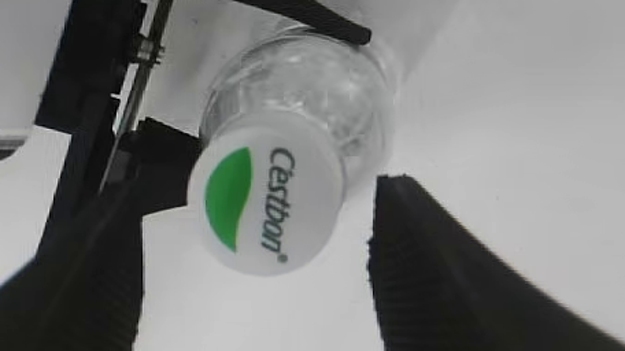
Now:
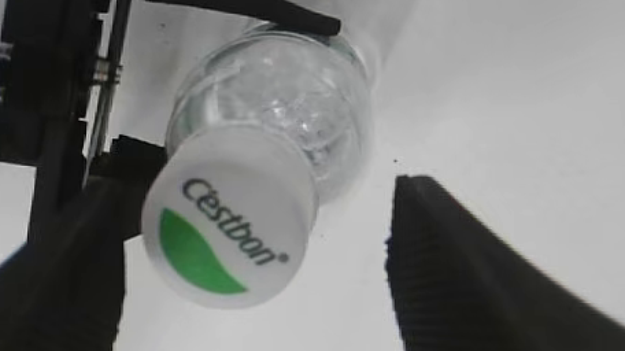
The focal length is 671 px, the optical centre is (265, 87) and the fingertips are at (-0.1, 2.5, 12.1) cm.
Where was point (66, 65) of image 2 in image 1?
[114, 40]
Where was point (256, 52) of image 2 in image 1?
[291, 50]
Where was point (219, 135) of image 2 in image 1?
[262, 116]
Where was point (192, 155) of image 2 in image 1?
[239, 130]
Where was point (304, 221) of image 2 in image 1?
[334, 208]
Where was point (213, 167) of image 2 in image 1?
[264, 140]
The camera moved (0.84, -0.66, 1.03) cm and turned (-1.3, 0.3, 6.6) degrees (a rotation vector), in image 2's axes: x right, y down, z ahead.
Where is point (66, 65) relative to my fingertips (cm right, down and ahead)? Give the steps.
Same point in image 1: (114, 40)
Lens distortion: small
Without the rotation = (114, 40) rotated by (1.3, -0.3, -6.6) degrees = (105, 43)
Shift in x = 105 - 66 = 39 px
Pixels from centre = 105 - 265 = -160 px
Depth = (focal length · move right - pixels from centre · move ahead) / shift = (671 · 0.84 - (-160) · 1.03) / 39 = (563.64 - (-164.8)) / 39 = 728.44 / 39 = 18.7 cm
Right of the camera = (x - centre x) · depth / focal length = (66 - 265) · 18.7 / 671 = -5.5 cm
Down from the camera = (y - centre y) · depth / focal length = (65 - 87) · 18.7 / 671 = -0.6 cm
From the fingertips = (right, down, depth) - fingertips = (-5.5, -0.6, 18.7) - (-0.1, 2.5, 12.1) = (-5.4, -3.1, 6.6) cm
Would the fingertips close on that exact spot? no
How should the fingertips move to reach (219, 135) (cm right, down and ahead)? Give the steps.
Same point in image 1: (262, 116)
Lens distortion: small
Without the rotation = (262, 116) rotated by (1.3, -0.3, -6.6) degrees = (261, 101)
Shift in x = 261 - 219 = 42 px
Pixels from centre = 261 - 265 = -4 px
Depth = (focal length · move right - pixels from centre · move ahead) / shift = (671 · 0.84 - (-4) · 1.03) / 42 = (563.64 - (-4.12)) / 42 = 567.76 / 42 = 13.5 cm
Right of the camera = (x - centre x) · depth / focal length = (219 - 265) · 13.5 / 671 = -0.9 cm
Down from the camera = (y - centre y) · depth / focal length = (135 - 87) · 13.5 / 671 = 1.0 cm
From the fingertips = (right, down, depth) - fingertips = (-0.9, 1.0, 13.5) - (-0.1, 2.5, 12.1) = (-0.8, -1.5, 1.4) cm
Would the fingertips close on that exact spot? no
